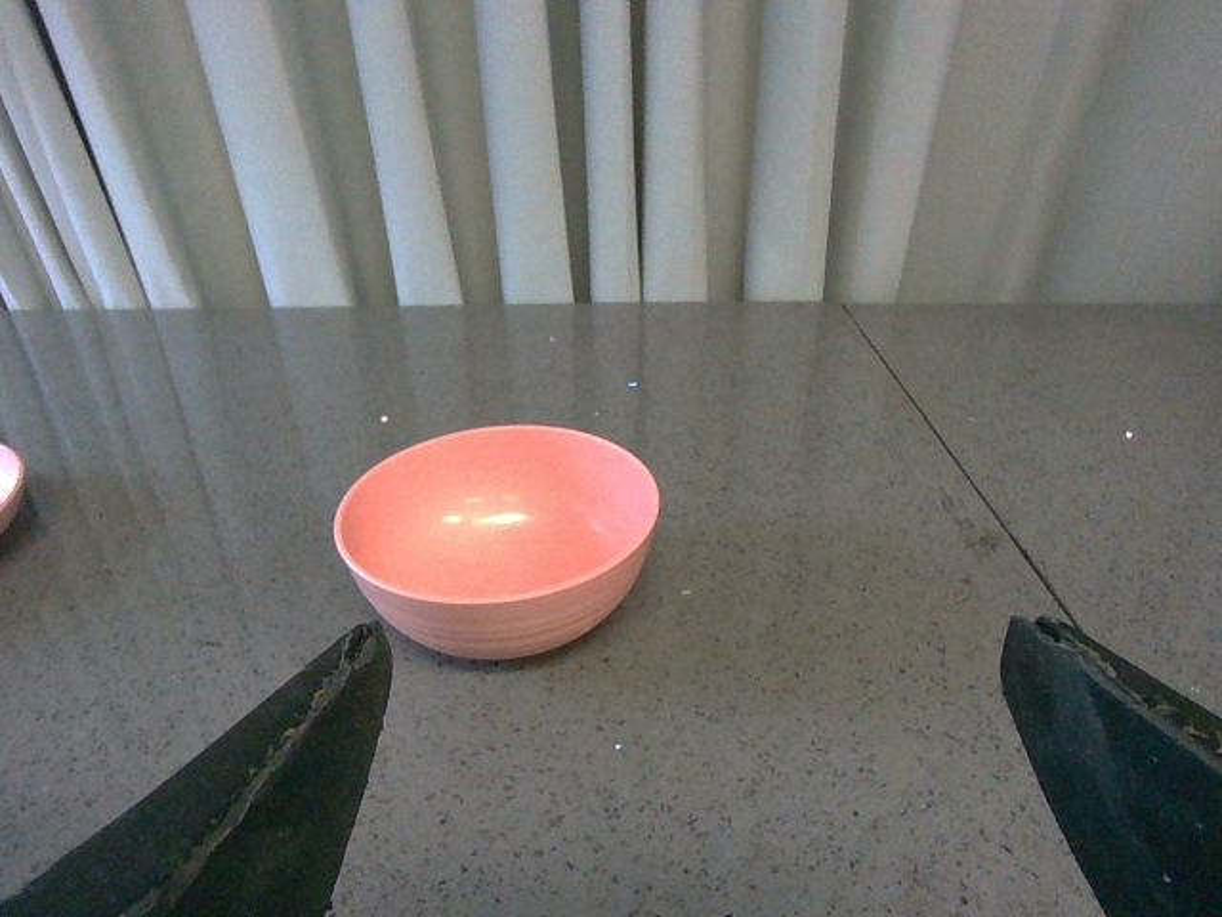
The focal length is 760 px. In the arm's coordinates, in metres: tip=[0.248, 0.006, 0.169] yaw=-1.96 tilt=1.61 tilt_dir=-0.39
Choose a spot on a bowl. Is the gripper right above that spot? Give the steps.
Bowl: pixel (499, 537)
Spot straight below the gripper: below the picture
Error right in the picture ≈ -0.071 m
Error up in the picture ≈ 0.251 m
Picture right, in the arm's axes = (cos(yaw), sin(yaw)) = (cos(-1.96), sin(-1.96)) = (-0.379, -0.925)
Picture up, in the arm's axes = (-sin(yaw), cos(yaw)) = (0.925, -0.379)
Move = error right × picture right + error up × picture up = -0.071 × (-0.379, -0.925) + 0.251 × (0.925, -0.379) = (0.259, -0.029) m
Goal = tip + move = (0.248, 0.006) + (0.259, -0.029) = (0.507, -0.023) m
Length of the move = √(0.259² + (-0.029)²) = 0.261 m
Lined up (within 0.02 m)? 0.261 ≥ 0.02, so no
